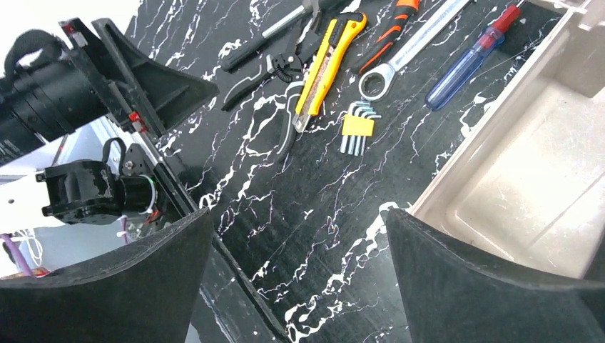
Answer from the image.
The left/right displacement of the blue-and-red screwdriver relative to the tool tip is fifteen centimetres to the right.
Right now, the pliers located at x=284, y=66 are twenty-eight centimetres from the gripper tips.
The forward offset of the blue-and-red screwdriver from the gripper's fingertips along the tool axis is seventeen centimetres.
